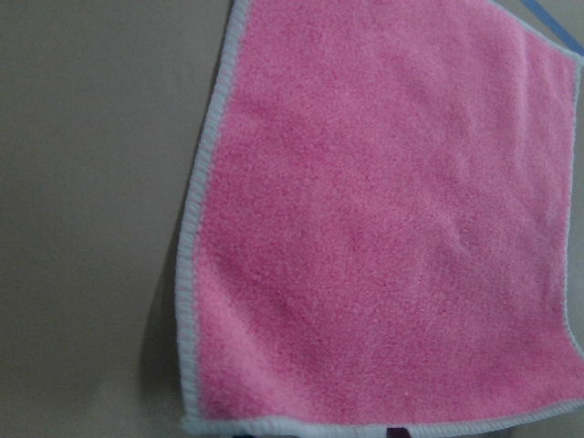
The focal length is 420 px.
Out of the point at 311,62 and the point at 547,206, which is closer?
the point at 311,62

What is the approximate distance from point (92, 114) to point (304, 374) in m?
0.134

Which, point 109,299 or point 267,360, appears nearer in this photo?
point 109,299

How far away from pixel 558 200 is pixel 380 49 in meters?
0.156

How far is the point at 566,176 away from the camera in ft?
0.898

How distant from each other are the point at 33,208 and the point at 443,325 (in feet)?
0.631

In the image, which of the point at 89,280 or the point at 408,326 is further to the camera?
the point at 408,326

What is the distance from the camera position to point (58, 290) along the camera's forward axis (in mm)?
146

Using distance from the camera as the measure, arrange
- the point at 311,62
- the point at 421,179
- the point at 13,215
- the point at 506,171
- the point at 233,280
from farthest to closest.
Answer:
the point at 506,171
the point at 421,179
the point at 311,62
the point at 233,280
the point at 13,215

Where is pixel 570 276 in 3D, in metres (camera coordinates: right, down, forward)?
(0.181, 0.036, 0.274)

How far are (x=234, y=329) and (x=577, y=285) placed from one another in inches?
9.29

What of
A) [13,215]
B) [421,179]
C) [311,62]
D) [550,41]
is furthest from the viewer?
[550,41]

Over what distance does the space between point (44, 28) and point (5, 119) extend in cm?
3.5

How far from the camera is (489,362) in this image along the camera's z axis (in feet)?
0.765

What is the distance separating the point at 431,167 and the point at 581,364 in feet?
0.557

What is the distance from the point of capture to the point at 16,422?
0.138 meters

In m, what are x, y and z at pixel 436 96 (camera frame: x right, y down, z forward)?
(0.077, -0.066, 0.225)

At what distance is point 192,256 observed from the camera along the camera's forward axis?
0.542 ft

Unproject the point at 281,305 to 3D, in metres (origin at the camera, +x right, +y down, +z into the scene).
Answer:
(-0.004, 0.036, 0.179)

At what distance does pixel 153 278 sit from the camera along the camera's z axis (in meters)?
0.160

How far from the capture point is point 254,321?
174 mm

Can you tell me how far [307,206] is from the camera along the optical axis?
0.618 ft

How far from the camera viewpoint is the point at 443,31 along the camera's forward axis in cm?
23.0
